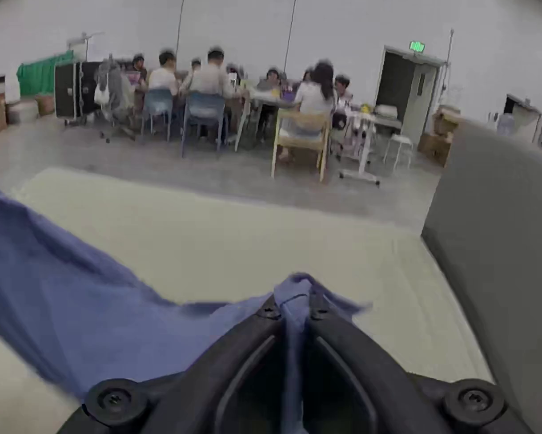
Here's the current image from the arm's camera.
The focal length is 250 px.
What's the front-to-back distance from the spot at 492,247 to the spot at 348,144, relative to the camera?
1) 7.3m 2) 3.6m
=> 2)
Please determine whether the spot at 185,66 is closer to the camera than the spot at 239,296.
1) No 2) Yes
=> 1)
What's the range from the camera to the spot at 407,209?
1) 2.3m 2) 1.3m
=> 1)
Let me know the depth of the spot at 192,81.
1) 1.6m 2) 2.5m
=> 2)
